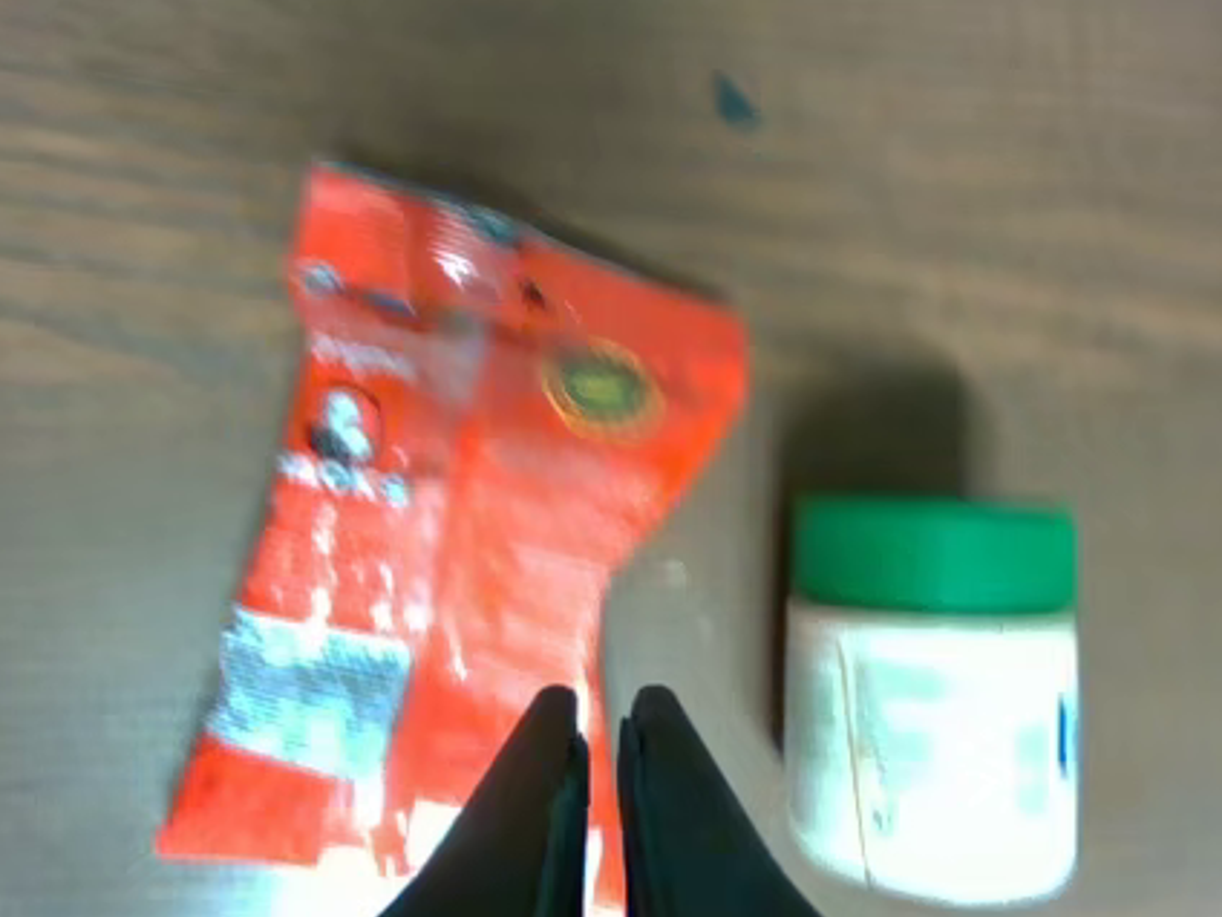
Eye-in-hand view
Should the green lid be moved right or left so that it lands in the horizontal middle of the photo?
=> left
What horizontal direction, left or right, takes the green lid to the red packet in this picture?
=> left
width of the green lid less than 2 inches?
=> Yes.
